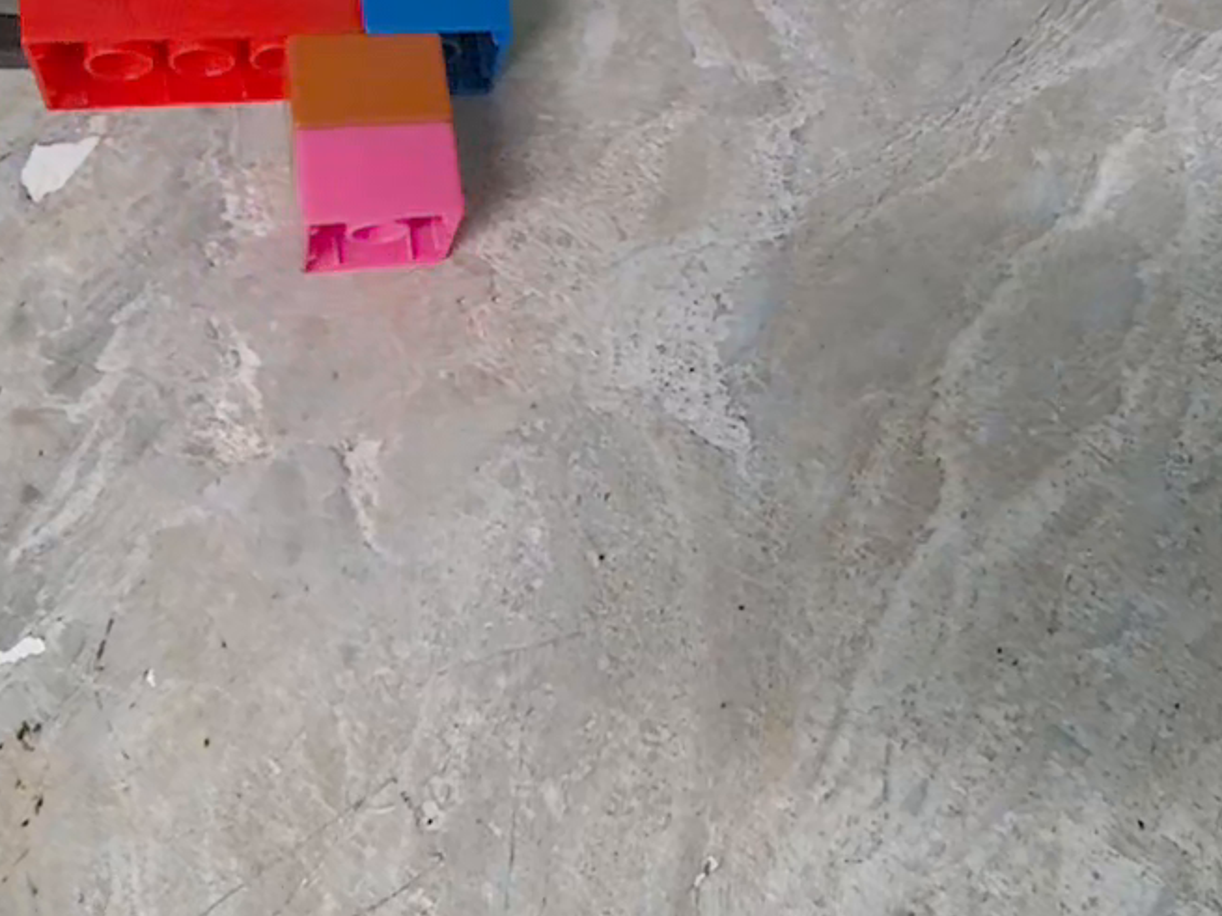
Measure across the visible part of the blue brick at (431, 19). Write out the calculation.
True size ≈ 3.1 cm
Edges: (366, 29), (510, 7)
Size in the image = √((510 − 366)² + (29 − 7)²) = 146 px
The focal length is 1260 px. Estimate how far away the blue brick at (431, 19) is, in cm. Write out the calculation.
Distance from the camera = focal length × true size ÷ size in the image = 1260 × 3.1 ÷ 146 = 26.8 cm
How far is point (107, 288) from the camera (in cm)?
30.4
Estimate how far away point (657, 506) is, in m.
0.262
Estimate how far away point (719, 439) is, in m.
0.266
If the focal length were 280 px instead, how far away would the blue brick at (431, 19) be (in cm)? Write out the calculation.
Distance from the camera = focal length × true size ÷ size in the image = 280 × 3.1 ÷ 146 = 5.9 cm
